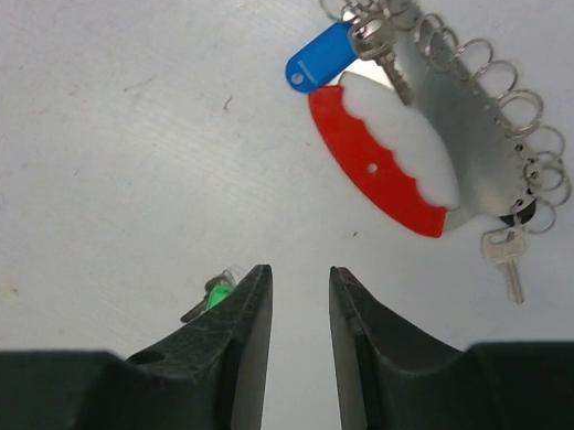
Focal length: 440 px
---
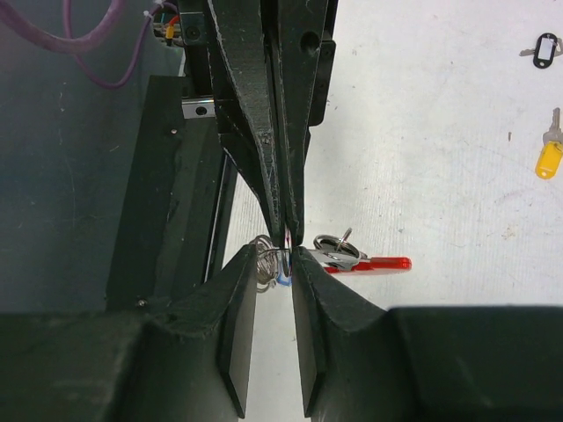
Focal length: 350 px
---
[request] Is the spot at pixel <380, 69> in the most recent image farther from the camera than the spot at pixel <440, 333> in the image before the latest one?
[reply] yep
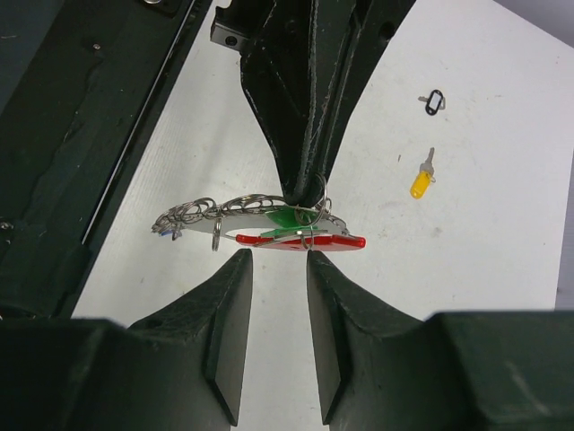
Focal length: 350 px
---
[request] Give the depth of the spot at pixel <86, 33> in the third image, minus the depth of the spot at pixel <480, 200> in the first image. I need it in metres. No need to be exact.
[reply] 0.19 metres
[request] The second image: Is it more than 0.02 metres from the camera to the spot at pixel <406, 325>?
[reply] yep
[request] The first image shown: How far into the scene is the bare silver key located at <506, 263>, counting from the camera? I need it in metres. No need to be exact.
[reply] about 0.26 metres
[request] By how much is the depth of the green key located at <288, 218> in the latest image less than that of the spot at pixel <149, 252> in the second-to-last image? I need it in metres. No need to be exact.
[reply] 0.31 metres
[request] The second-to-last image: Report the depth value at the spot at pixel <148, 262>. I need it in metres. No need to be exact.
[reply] about 0.47 metres
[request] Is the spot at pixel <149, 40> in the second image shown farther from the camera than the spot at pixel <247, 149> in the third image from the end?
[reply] yep
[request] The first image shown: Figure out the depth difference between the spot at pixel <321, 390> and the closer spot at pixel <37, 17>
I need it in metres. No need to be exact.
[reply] about 0.05 metres
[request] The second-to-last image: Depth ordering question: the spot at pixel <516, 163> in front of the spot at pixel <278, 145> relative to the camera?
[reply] nope
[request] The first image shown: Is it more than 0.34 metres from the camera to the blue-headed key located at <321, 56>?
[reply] nope
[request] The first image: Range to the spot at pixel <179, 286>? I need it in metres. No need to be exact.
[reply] about 0.31 metres
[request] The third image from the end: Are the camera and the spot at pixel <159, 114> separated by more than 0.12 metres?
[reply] yep
